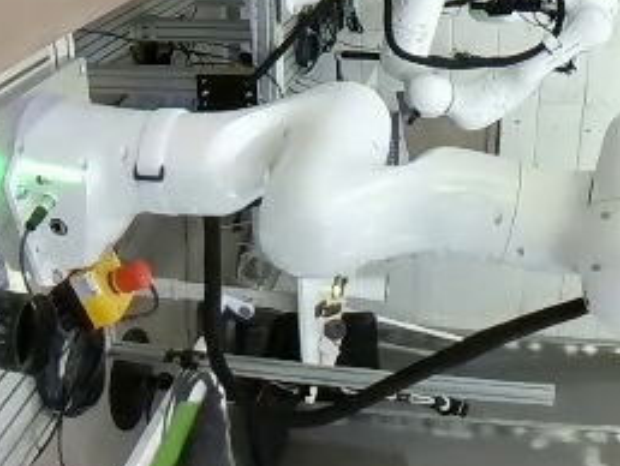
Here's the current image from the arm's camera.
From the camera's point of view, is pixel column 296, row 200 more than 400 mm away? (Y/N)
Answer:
Y
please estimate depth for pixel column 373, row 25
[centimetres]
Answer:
245.7 cm
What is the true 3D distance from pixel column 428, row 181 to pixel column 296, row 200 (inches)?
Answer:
4.9 in
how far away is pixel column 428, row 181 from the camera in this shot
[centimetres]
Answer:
81.0 cm
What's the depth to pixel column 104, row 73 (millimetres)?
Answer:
2113 mm
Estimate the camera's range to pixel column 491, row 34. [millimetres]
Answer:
2073 mm
